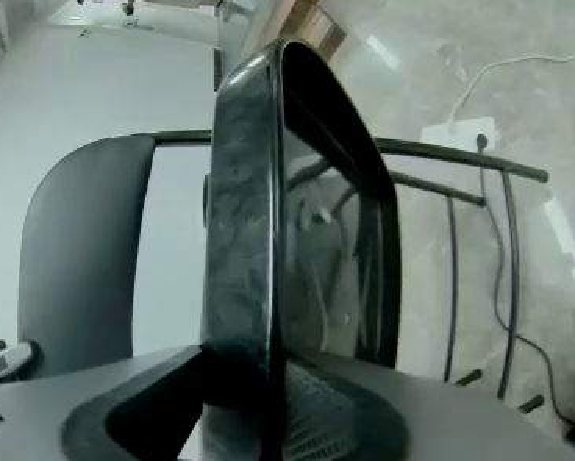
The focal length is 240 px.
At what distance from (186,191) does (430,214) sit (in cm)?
123.8

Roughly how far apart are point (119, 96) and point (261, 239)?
203.5cm

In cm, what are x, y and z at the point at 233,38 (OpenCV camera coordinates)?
(-40.6, -179.9, 181.2)

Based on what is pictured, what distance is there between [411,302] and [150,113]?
1.88m

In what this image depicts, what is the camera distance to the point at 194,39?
208.3 cm

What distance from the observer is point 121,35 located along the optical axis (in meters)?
1.63

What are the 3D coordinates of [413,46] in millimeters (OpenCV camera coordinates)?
(493, -654, 723)

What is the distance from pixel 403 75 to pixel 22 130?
2.15 metres

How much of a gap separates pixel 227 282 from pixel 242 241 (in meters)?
0.02

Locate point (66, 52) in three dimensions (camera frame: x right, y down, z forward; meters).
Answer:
(-1.901, -1.703, 1.238)

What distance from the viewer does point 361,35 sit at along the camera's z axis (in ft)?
3.06

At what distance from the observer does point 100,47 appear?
144.6cm

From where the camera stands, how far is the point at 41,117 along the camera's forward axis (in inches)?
38.09

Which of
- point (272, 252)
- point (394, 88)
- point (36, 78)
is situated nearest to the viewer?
point (272, 252)

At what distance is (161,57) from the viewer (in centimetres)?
174.2

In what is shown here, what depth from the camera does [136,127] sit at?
4.353 feet

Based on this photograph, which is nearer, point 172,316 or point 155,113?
point 172,316

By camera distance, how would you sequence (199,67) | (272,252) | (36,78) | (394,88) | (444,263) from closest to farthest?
(272,252) → (444,263) → (394,88) → (36,78) → (199,67)

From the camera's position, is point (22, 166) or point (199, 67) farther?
point (199, 67)

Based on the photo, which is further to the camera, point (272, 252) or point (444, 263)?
point (444, 263)

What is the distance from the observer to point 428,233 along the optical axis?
0.71 meters

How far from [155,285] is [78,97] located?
1.55m

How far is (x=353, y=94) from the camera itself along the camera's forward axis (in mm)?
1001
